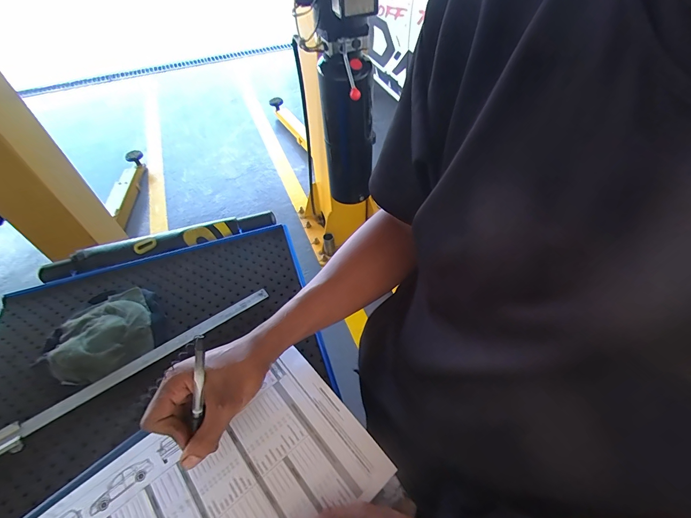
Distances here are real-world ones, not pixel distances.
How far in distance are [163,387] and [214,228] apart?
384 mm

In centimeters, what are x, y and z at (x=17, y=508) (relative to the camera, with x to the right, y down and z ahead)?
(-35.5, 27.0, 36.1)

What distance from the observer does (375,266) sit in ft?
1.362

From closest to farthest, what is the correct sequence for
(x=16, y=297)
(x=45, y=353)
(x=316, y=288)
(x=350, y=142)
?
(x=316, y=288), (x=45, y=353), (x=16, y=297), (x=350, y=142)

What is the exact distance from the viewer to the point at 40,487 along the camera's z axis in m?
0.373

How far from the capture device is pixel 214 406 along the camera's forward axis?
32.7cm

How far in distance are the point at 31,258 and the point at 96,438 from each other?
241.8cm

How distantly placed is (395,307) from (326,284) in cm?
9.5

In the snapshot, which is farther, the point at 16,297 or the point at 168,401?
the point at 16,297

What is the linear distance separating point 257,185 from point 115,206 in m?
0.967

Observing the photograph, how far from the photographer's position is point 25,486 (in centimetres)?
37.4

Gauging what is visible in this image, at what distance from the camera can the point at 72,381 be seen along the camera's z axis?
43.4 centimetres

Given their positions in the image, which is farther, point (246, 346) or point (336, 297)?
point (336, 297)

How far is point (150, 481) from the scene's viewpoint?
0.350 m

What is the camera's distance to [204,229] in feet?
2.108

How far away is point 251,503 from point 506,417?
26.3cm

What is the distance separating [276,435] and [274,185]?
6.743ft

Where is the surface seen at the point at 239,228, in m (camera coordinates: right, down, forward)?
(-0.214, -0.061, 0.672)

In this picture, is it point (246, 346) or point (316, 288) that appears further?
point (316, 288)

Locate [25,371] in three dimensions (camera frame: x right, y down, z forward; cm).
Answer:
(-43.5, 15.3, 45.3)

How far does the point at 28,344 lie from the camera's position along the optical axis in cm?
48.7

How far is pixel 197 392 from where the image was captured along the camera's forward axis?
0.334m

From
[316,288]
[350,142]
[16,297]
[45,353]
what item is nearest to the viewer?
[316,288]
